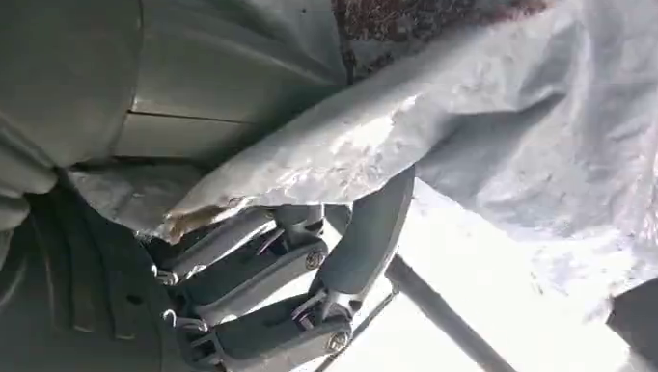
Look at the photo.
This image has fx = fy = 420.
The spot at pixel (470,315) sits 270.9 centimeters from the camera.
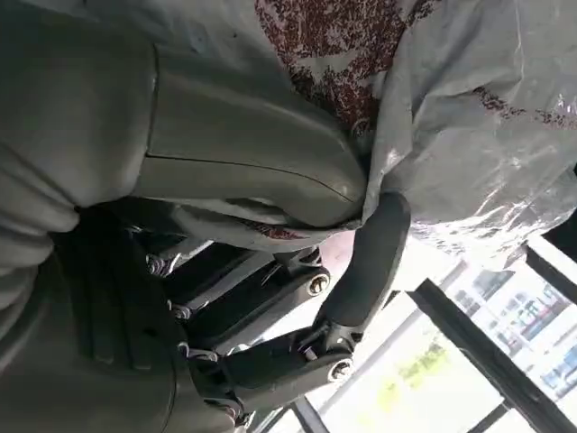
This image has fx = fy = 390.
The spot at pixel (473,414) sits 247.2 centimeters from the camera.
